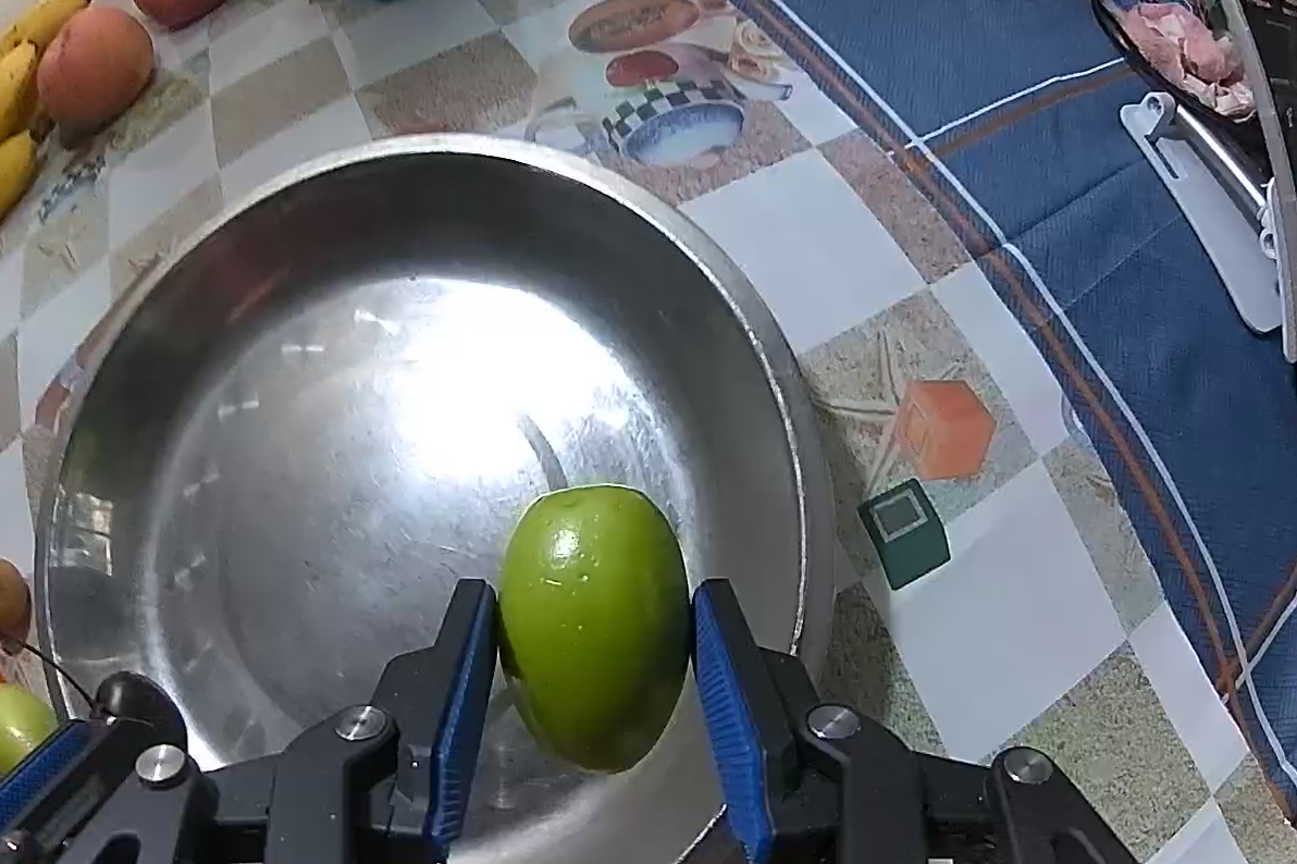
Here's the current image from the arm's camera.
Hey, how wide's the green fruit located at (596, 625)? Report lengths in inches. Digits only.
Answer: 1.3
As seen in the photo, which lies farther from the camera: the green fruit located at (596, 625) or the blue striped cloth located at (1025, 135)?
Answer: blue striped cloth
